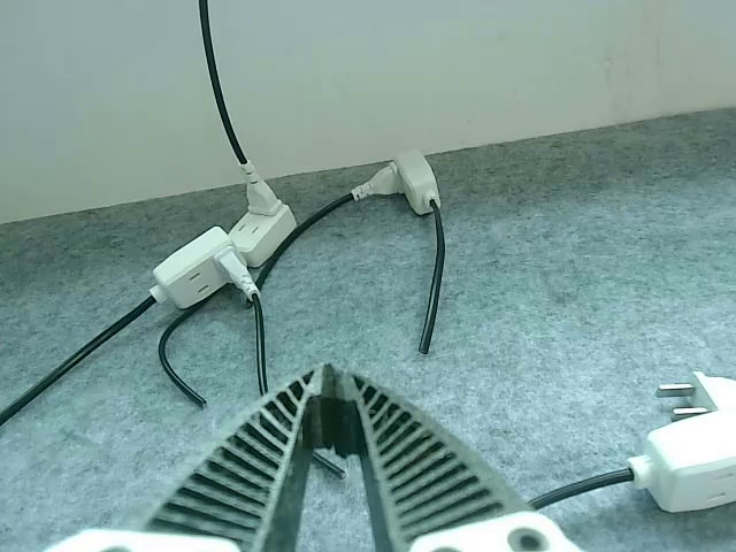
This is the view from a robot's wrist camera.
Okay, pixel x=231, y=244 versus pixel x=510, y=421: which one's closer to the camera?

pixel x=510, y=421

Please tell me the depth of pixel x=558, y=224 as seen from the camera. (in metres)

0.338

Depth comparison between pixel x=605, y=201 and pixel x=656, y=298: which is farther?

pixel x=605, y=201

